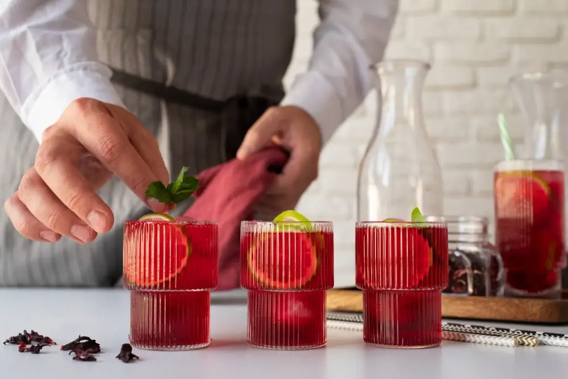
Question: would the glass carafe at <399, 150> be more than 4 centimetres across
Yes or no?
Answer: Yes

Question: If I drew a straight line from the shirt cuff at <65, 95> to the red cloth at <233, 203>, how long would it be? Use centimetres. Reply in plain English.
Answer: Around 21.3 centimetres.

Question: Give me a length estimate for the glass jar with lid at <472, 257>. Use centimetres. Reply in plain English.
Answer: I'd put the glass jar with lid at <472, 257> at 8.5 centimetres.

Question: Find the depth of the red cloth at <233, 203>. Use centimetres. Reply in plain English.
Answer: Looks like 108.5 centimetres.

